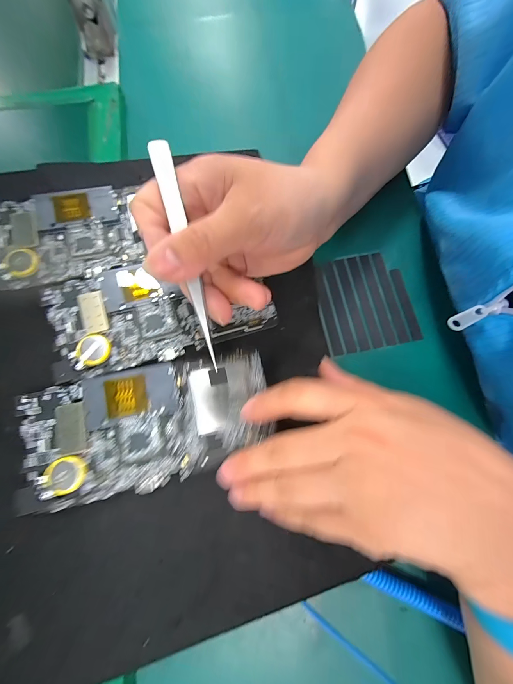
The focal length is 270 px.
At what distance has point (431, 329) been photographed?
0.24 metres

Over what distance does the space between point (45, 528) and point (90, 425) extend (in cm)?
6.0

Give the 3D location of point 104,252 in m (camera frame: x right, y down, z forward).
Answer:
(-0.115, -0.068, 0.202)

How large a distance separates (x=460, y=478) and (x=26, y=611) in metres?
0.23

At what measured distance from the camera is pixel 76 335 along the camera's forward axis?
0.18 metres

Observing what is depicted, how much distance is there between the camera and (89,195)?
8.10 inches

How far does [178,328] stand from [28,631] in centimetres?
18.5

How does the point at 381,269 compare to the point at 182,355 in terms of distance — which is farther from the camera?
the point at 381,269

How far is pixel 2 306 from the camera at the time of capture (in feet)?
0.59

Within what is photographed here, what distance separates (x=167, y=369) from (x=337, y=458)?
12.1 cm

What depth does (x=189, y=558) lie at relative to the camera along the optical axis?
162 millimetres

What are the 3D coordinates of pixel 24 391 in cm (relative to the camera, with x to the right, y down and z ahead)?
(-14.6, 3.1, 16.9)

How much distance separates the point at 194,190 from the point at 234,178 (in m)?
0.02

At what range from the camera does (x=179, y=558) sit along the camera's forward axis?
0.528ft

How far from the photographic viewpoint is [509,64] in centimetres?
16.5

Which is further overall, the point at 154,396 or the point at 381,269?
the point at 381,269

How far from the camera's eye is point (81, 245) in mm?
200

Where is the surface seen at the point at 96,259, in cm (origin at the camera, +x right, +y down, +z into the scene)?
(-11.9, -6.1, 19.9)

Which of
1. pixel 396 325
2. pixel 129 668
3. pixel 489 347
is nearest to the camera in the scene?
pixel 129 668

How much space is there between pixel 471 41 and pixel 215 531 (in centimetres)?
36.1

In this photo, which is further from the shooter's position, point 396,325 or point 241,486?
point 396,325

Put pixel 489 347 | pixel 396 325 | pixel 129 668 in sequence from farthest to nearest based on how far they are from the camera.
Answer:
pixel 396 325 → pixel 489 347 → pixel 129 668

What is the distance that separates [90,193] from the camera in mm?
207
